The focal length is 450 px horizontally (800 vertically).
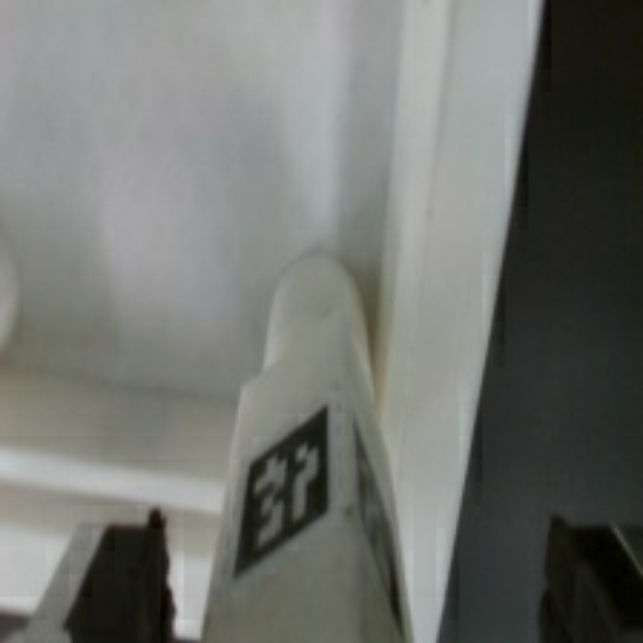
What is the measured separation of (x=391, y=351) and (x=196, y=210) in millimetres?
67

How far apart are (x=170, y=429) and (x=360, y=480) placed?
0.085m

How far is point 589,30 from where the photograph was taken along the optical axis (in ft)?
0.441

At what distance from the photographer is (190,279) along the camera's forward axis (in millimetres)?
150

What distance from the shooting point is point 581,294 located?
0.509ft

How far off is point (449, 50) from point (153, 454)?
0.108 meters

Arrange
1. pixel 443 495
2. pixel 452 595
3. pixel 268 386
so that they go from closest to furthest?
pixel 268 386
pixel 443 495
pixel 452 595

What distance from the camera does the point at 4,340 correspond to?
0.148m

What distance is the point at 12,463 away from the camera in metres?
0.137

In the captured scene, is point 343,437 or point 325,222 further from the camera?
point 325,222

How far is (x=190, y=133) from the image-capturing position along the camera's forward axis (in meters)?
0.139

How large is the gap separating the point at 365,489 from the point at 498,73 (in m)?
0.064

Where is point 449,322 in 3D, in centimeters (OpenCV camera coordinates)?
(3.4, 0.1, 12.5)

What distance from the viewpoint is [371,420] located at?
117 millimetres

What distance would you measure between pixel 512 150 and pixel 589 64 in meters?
0.045

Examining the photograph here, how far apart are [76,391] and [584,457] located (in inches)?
7.22

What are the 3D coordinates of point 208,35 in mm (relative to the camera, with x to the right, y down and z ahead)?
(-34, -46, 132)

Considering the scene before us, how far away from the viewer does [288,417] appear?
0.345 ft

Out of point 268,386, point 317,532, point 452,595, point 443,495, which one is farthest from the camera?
point 452,595

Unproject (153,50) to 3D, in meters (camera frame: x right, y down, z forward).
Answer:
(-0.050, -0.044, 0.133)

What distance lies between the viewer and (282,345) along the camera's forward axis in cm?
13.0

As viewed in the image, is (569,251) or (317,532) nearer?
(317,532)

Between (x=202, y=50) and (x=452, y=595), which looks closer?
(x=202, y=50)
